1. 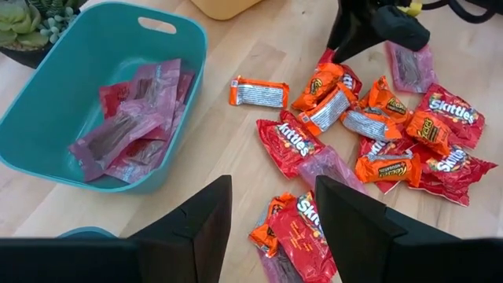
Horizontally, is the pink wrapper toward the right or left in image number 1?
Left

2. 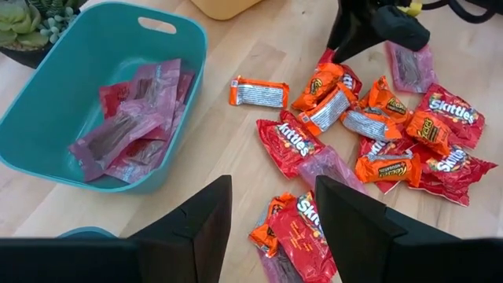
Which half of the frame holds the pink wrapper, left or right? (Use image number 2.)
Left

